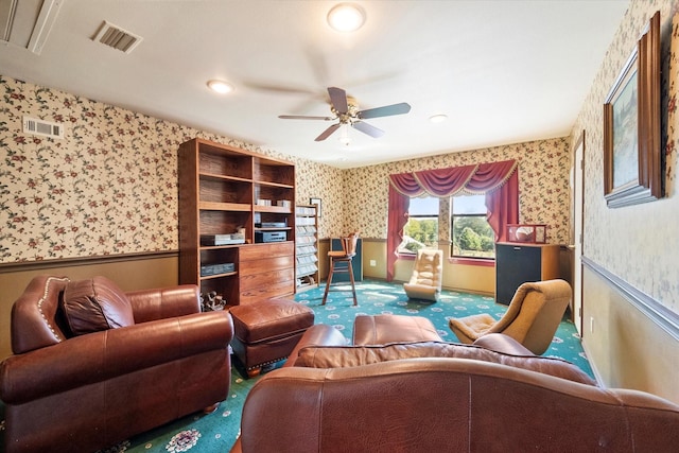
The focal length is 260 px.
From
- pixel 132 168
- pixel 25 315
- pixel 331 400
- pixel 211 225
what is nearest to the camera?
pixel 331 400

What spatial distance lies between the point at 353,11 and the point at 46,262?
3244 mm

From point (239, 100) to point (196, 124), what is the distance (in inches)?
40.5

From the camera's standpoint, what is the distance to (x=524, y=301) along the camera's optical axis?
178 cm

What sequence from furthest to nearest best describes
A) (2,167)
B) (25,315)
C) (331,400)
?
(2,167) → (25,315) → (331,400)

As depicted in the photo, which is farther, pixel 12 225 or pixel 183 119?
pixel 183 119

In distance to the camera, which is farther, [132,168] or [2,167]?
[132,168]

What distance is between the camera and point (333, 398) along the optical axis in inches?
23.8

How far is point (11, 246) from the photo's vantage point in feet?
7.22

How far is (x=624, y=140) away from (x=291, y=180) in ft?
11.8

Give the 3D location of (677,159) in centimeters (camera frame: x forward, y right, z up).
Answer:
(98, 126, 25)

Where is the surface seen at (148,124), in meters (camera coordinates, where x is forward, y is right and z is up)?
(2.95, -2.16, 1.15)

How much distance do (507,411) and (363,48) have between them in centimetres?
205

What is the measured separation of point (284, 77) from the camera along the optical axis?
2.16m

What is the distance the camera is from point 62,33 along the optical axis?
166 cm

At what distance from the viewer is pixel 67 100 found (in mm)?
2439

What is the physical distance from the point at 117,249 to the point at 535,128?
16.8ft

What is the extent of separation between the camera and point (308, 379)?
0.63 m

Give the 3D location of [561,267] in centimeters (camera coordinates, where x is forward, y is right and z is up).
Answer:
(368, 313, -58)

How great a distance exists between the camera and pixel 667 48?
1057 millimetres

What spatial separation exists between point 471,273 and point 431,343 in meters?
4.08

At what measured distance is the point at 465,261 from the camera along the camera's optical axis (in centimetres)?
448

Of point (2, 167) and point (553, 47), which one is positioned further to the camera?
point (2, 167)
